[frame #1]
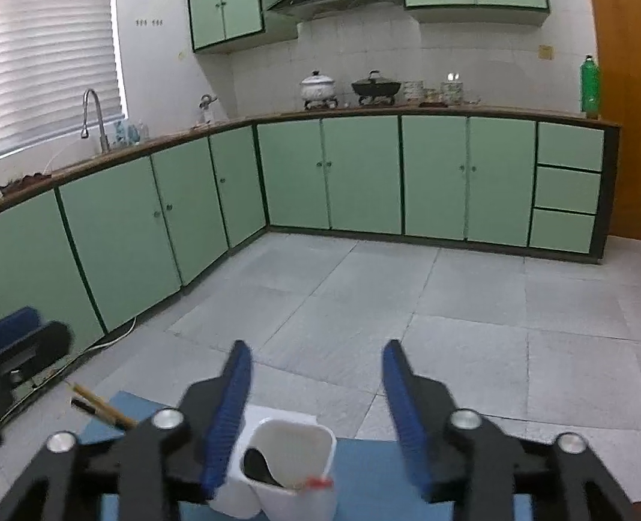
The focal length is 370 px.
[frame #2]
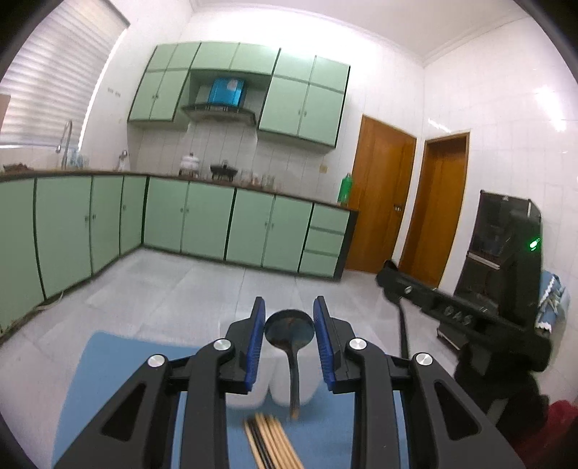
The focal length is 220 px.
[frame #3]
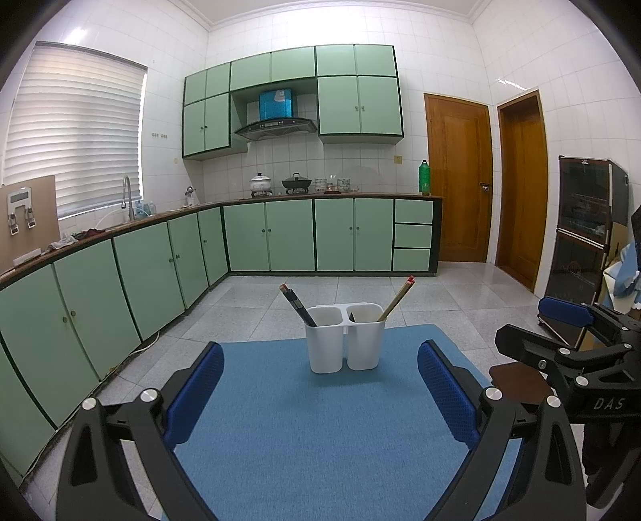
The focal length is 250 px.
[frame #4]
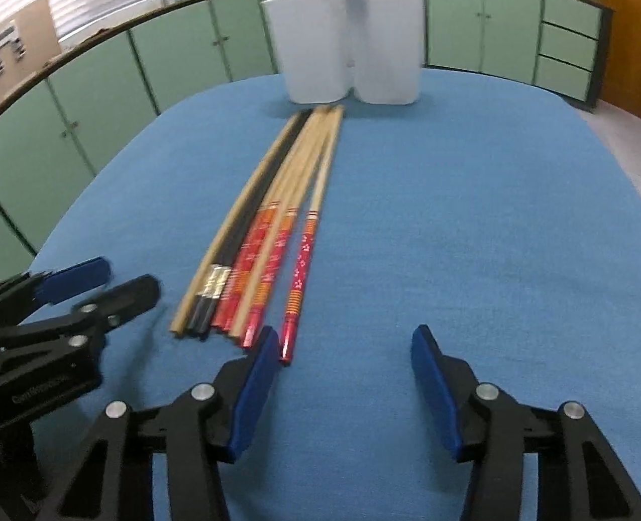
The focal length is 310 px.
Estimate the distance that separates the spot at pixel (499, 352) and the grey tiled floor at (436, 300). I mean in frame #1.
0.41 meters.
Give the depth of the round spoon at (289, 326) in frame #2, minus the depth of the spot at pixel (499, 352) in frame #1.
-1.06 meters.
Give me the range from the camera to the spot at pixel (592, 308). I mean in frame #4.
0.11 meters.
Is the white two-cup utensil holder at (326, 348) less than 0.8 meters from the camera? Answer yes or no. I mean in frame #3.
Yes.
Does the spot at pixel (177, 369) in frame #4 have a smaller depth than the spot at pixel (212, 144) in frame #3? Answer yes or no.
Yes.
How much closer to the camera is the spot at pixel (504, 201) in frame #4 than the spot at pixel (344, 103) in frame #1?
2.18 meters.
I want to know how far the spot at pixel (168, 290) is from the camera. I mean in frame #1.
1.69 meters.
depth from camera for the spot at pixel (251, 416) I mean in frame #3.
0.36 meters.
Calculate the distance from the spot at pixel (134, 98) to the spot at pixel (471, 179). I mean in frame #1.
2.01 meters.
